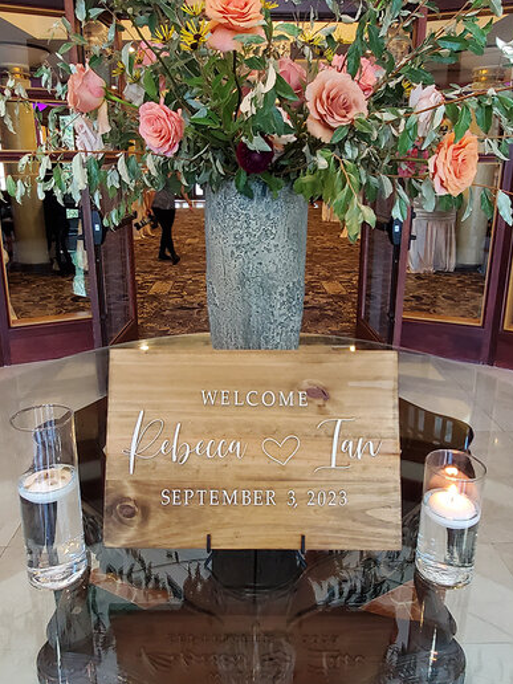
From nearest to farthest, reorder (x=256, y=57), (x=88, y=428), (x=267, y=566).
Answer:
(x=256, y=57) → (x=267, y=566) → (x=88, y=428)

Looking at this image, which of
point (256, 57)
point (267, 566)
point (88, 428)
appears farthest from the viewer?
point (88, 428)

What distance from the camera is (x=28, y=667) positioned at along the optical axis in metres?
0.87

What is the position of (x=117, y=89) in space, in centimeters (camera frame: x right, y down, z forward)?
(-24, -44, 100)

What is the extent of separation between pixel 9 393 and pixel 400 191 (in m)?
1.49

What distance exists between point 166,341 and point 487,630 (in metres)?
1.16

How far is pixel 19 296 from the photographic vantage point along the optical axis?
3752 millimetres

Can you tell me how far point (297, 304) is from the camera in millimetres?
1101

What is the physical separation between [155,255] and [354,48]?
6573 mm

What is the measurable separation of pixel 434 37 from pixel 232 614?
0.94 meters

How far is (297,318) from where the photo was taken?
43.6 inches

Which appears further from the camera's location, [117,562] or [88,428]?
[88,428]

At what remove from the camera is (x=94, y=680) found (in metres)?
0.86

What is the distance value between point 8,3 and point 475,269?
3.26 m

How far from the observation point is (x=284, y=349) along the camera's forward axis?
1062 mm

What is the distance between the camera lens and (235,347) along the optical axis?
111cm

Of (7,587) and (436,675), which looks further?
(7,587)

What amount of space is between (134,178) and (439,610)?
88 centimetres

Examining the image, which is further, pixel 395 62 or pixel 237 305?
pixel 237 305

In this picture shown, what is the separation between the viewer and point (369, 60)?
0.86m

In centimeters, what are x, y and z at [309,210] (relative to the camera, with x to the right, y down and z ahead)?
(10, -25, 108)

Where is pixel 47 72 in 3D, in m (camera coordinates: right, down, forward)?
(-0.36, -0.47, 1.00)

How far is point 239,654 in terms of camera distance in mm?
869
